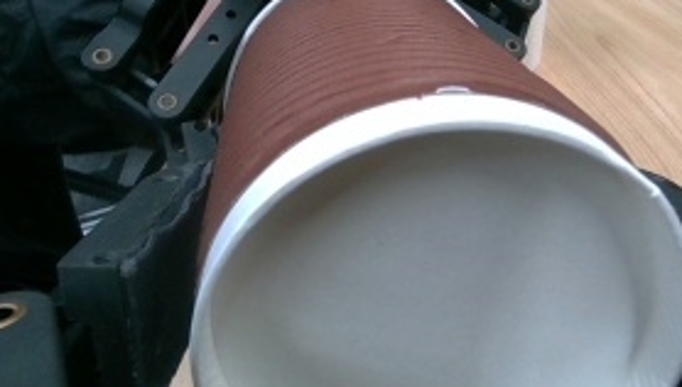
**Question:** what is distance of the spot at (369,192) to the camera
Use centimetres.
**Answer:** The range from the camera to the spot at (369,192) is 6.4 cm.

**Question:** Tell me if the spot at (307,1) is beyond 20 cm from the camera.
**Answer:** no

**Question:** Compared with the spot at (580,6), is the spot at (467,194) farther from the camera?
**Answer:** no

**Question:** how far between the spot at (580,6) and the spot at (467,194)
Use centimetres.
**Answer:** The distance of the spot at (580,6) from the spot at (467,194) is about 43.4 cm.

**Question:** i need the depth for the spot at (396,353)
Use centimetres.
**Answer:** From the lens, the spot at (396,353) is about 7.5 cm away.

**Question:** Taking depth into account, what's the distance between the spot at (307,1) and the spot at (369,192)? Use centimetres.
**Answer:** A straight line from the spot at (307,1) to the spot at (369,192) would be 6.9 cm long.

**Question:** Give the depth of the spot at (320,331) relative to the camera. Use centimetres.
**Answer:** The spot at (320,331) lies at roughly 7.3 cm from the camera.

